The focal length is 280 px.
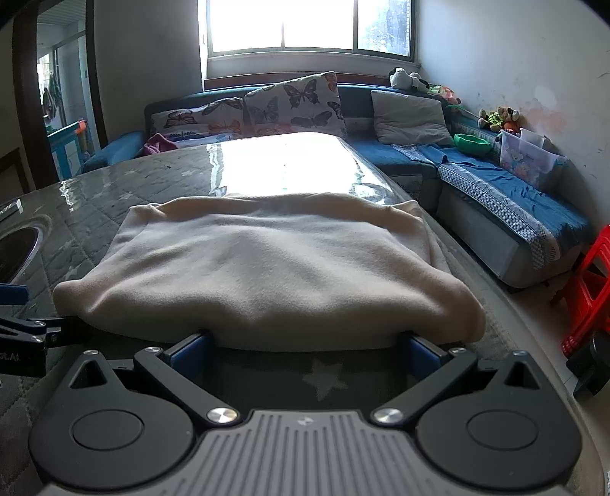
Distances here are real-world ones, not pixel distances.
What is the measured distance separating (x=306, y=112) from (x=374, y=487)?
185.9cm

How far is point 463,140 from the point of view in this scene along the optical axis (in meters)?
1.507

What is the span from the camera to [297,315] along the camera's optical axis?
0.120 m

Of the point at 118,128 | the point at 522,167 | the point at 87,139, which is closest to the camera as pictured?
the point at 522,167

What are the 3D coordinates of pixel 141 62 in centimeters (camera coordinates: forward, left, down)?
(129.3, 109.6, -134.5)

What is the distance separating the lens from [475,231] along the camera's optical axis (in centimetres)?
123.7

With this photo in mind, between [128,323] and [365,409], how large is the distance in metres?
0.126

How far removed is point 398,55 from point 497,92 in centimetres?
122.1

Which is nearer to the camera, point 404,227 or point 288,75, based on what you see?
point 404,227

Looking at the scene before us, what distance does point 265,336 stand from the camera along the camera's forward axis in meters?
0.121

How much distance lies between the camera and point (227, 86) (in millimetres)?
1778

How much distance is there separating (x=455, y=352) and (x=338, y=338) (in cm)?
5.2

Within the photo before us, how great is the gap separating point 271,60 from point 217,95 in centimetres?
86.3

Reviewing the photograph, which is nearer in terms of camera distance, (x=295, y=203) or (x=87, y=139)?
(x=295, y=203)

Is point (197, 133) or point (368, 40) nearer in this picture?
point (197, 133)

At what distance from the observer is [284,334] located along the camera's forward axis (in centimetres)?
12.1

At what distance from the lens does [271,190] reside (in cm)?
31.8

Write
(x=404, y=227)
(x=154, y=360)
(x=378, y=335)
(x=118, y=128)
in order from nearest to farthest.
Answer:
(x=154, y=360) → (x=378, y=335) → (x=404, y=227) → (x=118, y=128)

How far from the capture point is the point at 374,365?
14.2cm

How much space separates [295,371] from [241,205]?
12.6 cm

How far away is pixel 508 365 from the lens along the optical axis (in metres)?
0.066

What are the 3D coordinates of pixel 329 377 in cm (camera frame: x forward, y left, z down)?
(13.9, -1.3, 5.9)

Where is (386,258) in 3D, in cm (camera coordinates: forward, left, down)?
(14.5, -4.2, -0.3)
